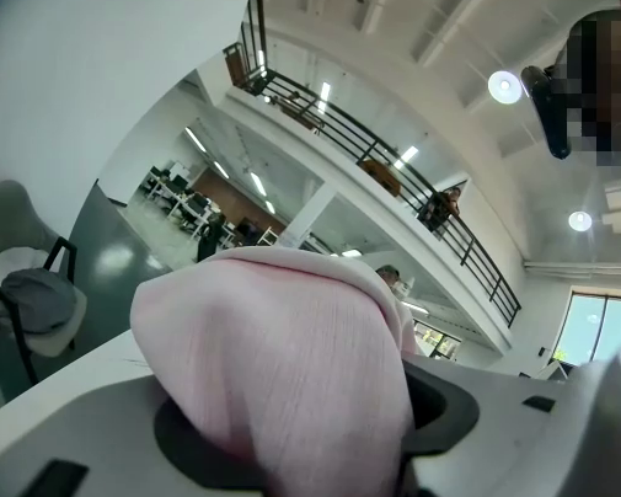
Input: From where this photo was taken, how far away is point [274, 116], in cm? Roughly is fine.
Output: 252 cm
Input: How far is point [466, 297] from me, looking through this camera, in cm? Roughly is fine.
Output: 265 cm
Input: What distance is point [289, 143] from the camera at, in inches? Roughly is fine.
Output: 102 in
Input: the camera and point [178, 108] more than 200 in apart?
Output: No
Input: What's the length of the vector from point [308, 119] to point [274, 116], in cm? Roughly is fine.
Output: 70 cm
